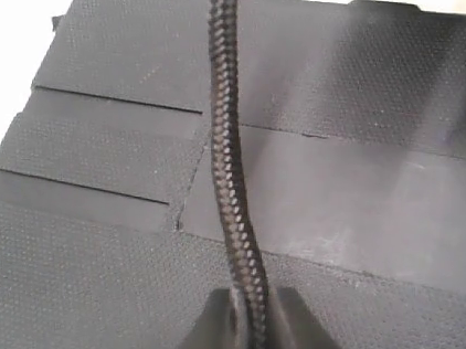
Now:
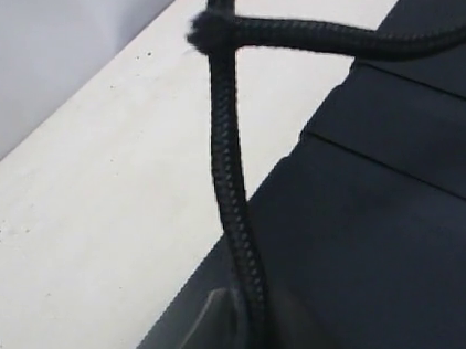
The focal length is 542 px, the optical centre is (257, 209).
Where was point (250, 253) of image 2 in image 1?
moved
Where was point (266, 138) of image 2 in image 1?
hidden
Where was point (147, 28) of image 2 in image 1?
out of view
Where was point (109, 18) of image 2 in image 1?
out of view
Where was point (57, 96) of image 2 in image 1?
out of view
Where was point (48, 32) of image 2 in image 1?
out of view
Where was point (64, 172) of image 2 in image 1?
out of view
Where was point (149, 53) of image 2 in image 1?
out of view
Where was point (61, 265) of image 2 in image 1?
out of view
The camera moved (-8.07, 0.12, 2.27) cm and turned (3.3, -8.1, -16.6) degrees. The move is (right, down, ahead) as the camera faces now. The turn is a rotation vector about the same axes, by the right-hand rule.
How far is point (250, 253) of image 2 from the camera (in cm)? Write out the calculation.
In image 1: it moved, so can't triangulate
Depth ≈ 13.1 cm
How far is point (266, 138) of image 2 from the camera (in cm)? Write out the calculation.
In image 1: hidden, so can't triangulate
Depth ≈ 27.8 cm
